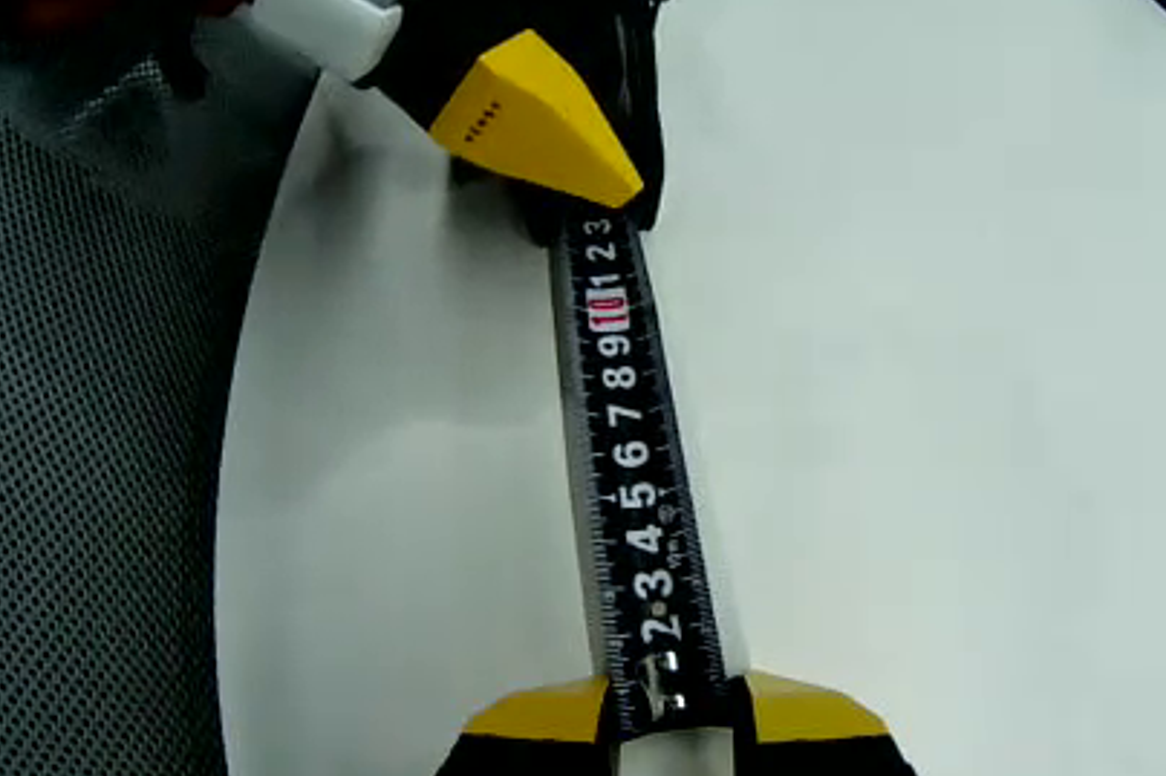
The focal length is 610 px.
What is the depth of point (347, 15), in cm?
9.2
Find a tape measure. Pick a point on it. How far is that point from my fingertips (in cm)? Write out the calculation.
Where the fingertips would meet: at (676, 672), depth ~ 12.5 cm
Tape measure: at (639, 532), depth ~ 12.8 cm
Ahead = object depth - fingertip depth = 12.8 - 12.5 = 0.3 cm
Right of the fingertips ~ -0.8 cm
Down from the fingertips ~ -3.2 cm
Distance = sqrt(ahead**2 + right**2 + down**2) = sqrt(0.3**2 + (-0.8)**2 + (-3.2)**2) = 3.3 cm
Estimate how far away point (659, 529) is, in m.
0.129
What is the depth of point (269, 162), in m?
0.219
